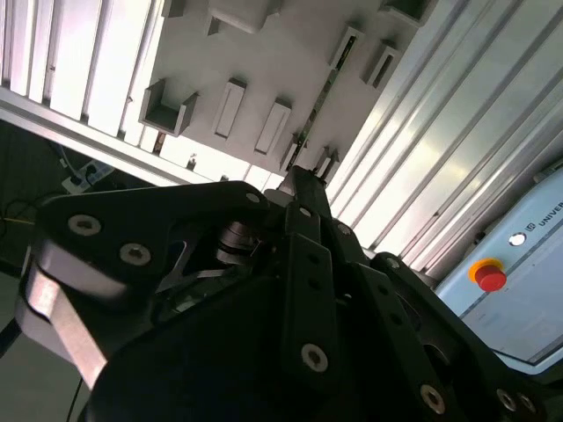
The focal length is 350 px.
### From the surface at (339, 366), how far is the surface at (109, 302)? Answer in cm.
4.6

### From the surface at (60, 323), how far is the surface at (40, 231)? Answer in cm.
1.9

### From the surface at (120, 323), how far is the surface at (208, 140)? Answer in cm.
31.0

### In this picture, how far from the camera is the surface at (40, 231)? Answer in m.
0.068

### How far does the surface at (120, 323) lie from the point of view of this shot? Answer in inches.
2.7

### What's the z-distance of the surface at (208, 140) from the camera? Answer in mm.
361

